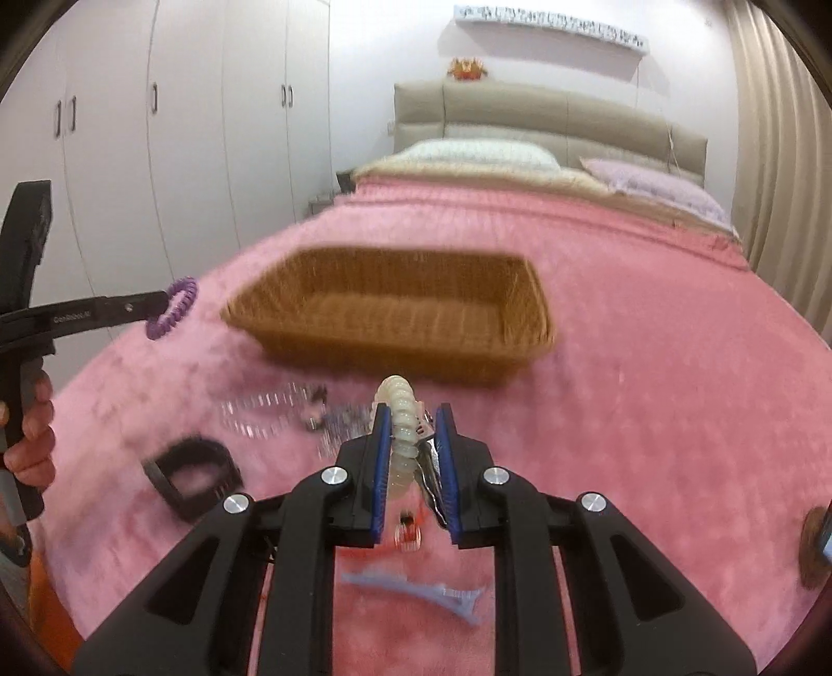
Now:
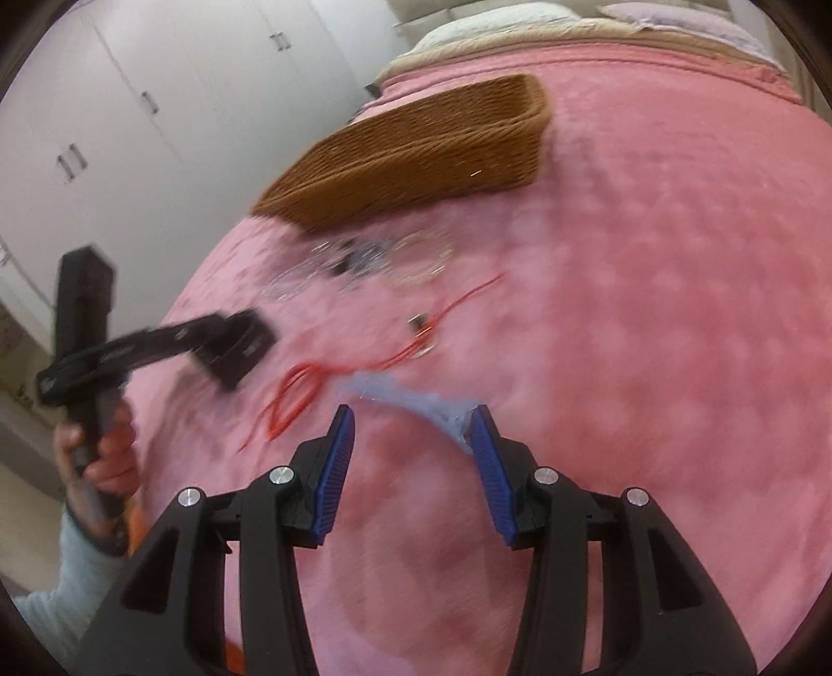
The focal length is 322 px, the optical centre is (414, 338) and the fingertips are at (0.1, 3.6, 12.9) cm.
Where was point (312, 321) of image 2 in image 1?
[286, 477]
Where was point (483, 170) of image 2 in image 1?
[472, 370]
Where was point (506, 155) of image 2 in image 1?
[499, 364]
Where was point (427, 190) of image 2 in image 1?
[411, 367]
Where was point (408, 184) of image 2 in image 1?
[395, 359]
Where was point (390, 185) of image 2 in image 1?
[376, 354]
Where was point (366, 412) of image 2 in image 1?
[360, 594]
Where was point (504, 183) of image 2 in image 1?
[487, 382]
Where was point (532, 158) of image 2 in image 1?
[521, 367]
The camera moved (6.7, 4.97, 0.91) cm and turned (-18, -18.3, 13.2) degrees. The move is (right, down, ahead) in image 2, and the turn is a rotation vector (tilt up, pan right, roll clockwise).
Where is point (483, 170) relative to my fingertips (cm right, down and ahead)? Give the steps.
Match in image 1: (472, 370)
Lens distortion: large, but it mostly cancels out here
Without the rotation = (472, 370) rotated by (18, 18.3, -13.2) degrees = (586, 235)
Parallax in x = 586 - 483 = 103 px
Pixels from centre = 586 - 414 = 172 px
Depth = (focal length * move right - pixels from centre * move ahead) / parallax = (322 * 6.7 - 172 * 0.91) / 103 = (2157.4 - 156.52) / 103 = 2000.88 / 103 = 19.4 cm
Right of the camera: about 4.7 cm
Down from the camera: about -11.5 cm
From the fingertips = (right, down, depth) - fingertips = (4.7, -11.5, 19.4) - (0.1, 3.6, 12.9) = (4.6, -15.1, 6.5) cm
Between the fingers? no
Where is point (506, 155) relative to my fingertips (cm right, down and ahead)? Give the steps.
Match in image 1: (499, 364)
Lens distortion: too large to triangulate
Depth by eye: about 17.9 cm
Right of the camera: about 6.0 cm
Down from the camera: about -12.0 cm
From the fingertips = (right, down, depth) - fingertips = (6.0, -12.0, 17.9) - (0.1, 3.6, 12.9) = (5.9, -15.6, 5.0) cm
Between the fingers? no
